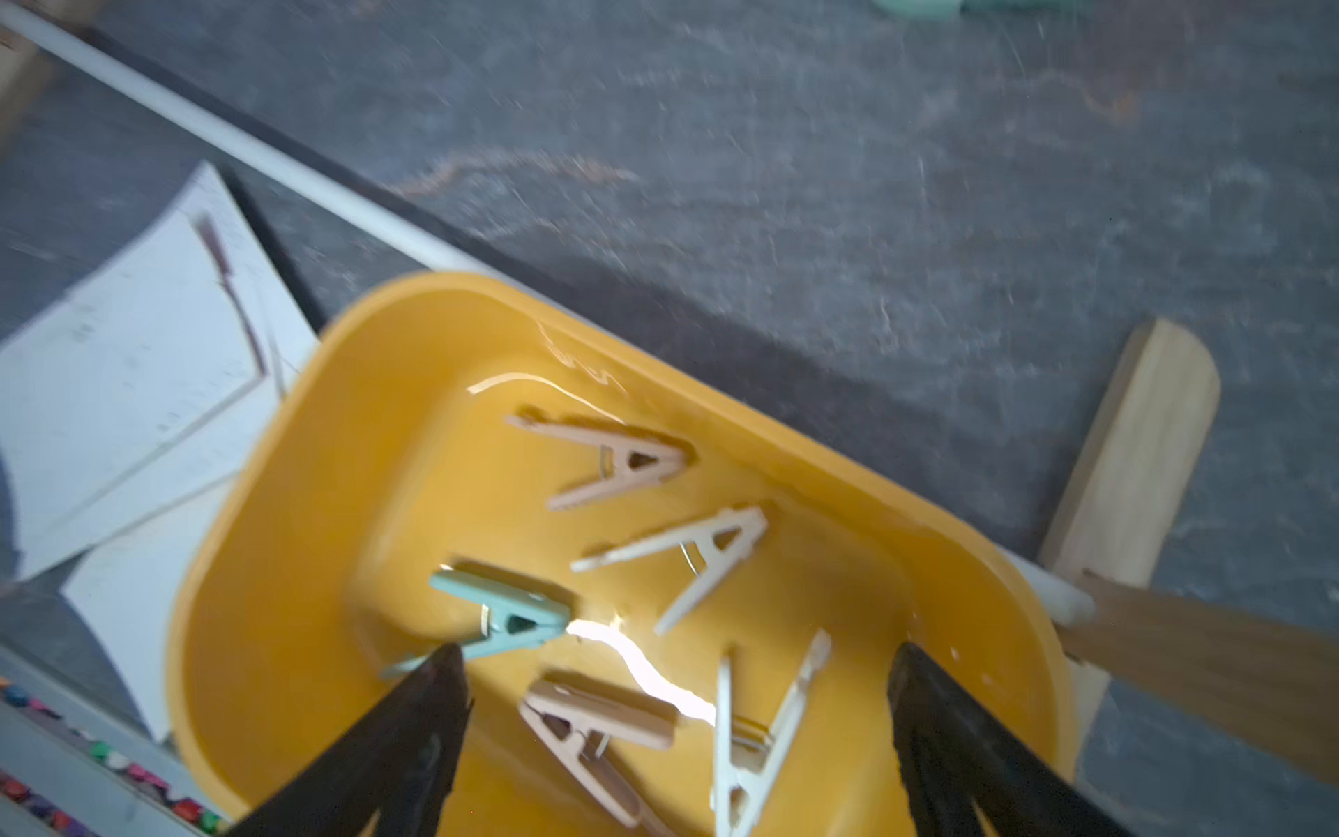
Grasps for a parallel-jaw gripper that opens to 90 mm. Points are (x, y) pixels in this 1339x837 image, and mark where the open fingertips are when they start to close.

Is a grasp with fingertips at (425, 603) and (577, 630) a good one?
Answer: No

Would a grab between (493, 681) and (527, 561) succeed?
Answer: Yes

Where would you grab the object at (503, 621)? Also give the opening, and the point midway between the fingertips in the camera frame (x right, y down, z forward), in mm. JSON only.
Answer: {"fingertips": [[483, 681], [516, 555]], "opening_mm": 48, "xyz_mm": [-72, 81, 193]}

